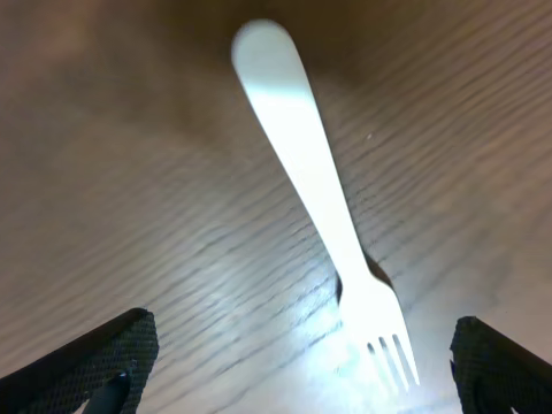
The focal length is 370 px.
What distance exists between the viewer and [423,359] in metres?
0.172

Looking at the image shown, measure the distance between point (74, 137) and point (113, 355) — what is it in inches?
3.78

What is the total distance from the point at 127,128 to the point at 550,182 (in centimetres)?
16.8

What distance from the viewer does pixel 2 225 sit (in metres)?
0.155

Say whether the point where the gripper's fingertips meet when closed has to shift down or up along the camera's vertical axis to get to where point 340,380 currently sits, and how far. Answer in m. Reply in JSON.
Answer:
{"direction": "down", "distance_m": 0.048}

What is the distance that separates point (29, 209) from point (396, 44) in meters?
0.154

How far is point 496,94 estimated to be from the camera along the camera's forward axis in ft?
0.440

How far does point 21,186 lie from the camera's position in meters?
0.150

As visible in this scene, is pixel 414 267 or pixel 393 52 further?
pixel 414 267

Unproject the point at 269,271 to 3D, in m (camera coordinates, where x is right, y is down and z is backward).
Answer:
(-0.002, 0.028, -0.159)

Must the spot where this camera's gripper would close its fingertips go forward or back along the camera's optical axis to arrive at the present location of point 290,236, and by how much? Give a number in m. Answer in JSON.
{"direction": "forward", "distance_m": 0.059}

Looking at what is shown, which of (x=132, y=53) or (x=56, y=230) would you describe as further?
(x=56, y=230)

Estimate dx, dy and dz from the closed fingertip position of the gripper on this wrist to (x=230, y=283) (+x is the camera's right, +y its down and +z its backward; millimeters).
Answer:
(-25, -2, -67)

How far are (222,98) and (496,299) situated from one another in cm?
14.6

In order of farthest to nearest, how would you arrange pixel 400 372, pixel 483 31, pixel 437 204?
pixel 400 372
pixel 437 204
pixel 483 31

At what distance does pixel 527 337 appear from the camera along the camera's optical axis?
0.548ft

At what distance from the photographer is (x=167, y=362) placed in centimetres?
17.5

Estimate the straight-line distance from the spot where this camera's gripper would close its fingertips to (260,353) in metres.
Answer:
0.085

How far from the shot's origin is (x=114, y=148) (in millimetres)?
144

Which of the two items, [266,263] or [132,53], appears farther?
[266,263]

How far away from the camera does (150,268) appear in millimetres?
160

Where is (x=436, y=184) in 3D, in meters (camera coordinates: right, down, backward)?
(0.065, -0.009, -0.146)

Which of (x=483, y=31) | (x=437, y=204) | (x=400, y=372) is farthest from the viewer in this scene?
(x=400, y=372)

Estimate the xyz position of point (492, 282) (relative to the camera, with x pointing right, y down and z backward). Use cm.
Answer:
(9.6, 3.3, -15.9)

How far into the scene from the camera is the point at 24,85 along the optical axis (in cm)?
13.8

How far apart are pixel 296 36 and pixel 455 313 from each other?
13.6 cm

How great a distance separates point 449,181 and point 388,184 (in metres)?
0.025
